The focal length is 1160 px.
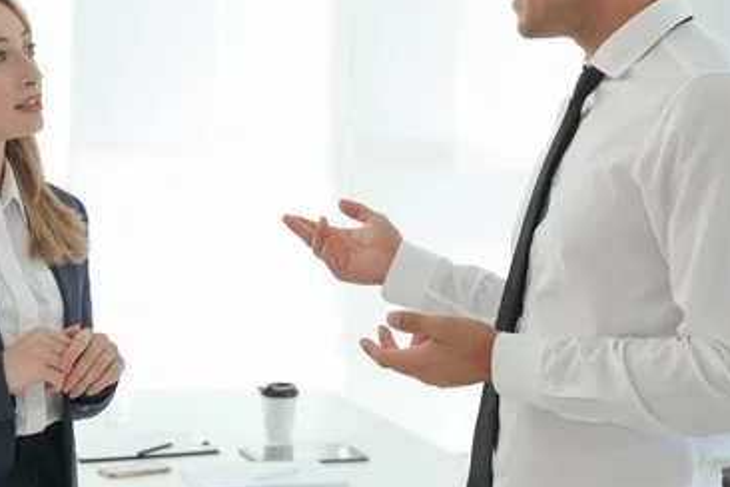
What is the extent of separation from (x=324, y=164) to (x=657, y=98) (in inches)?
138

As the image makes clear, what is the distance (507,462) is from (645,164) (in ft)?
1.48

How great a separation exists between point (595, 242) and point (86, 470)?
1.39 m

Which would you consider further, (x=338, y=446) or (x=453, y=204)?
(x=453, y=204)

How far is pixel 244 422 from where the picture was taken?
116 inches

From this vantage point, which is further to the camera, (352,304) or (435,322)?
(352,304)

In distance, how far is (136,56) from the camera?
15.3 feet

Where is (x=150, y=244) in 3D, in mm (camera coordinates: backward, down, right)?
(-4753, 5, -882)

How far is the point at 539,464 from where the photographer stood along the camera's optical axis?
1563 mm

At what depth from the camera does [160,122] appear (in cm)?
473

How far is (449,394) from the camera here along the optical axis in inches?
200

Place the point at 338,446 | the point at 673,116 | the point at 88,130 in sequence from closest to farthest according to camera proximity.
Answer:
the point at 673,116 < the point at 338,446 < the point at 88,130

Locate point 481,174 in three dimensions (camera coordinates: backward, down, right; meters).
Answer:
(-5.08, -0.30, 0.51)

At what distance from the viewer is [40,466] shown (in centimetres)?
199

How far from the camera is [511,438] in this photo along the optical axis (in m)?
1.61

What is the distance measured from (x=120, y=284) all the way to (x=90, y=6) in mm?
1133

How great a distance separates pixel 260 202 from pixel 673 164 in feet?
11.6

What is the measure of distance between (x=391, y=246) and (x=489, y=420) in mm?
388

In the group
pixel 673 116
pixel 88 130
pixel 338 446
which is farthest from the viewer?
pixel 88 130

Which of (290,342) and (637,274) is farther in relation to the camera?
(290,342)

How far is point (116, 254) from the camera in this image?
472 centimetres

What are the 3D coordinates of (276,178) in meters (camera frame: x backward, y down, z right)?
(-4.89, -0.27, -0.37)

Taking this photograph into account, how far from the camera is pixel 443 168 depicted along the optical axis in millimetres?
5028
